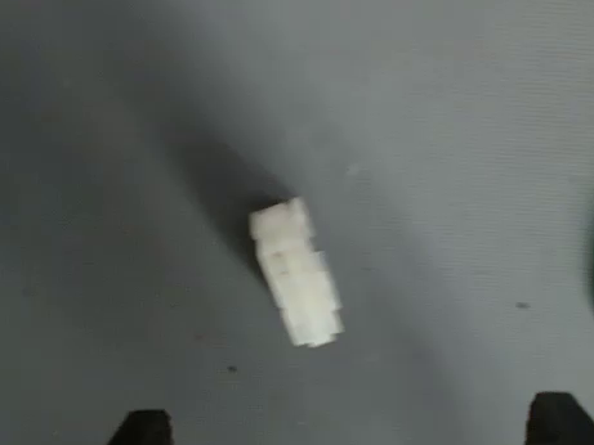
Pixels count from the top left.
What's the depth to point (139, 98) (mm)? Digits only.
171
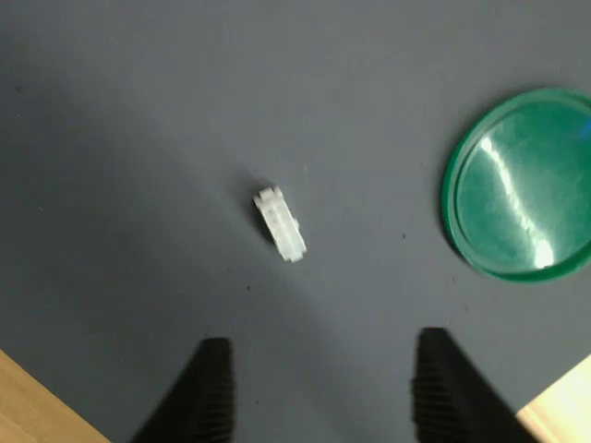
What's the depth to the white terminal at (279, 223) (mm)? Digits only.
221
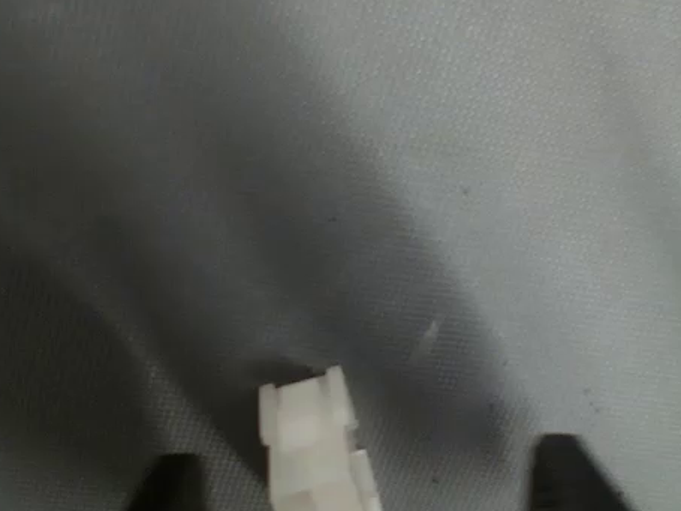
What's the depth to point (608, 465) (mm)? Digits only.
137
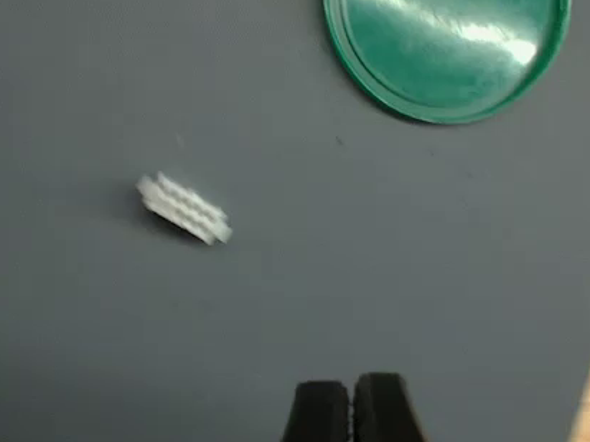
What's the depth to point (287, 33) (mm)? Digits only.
298
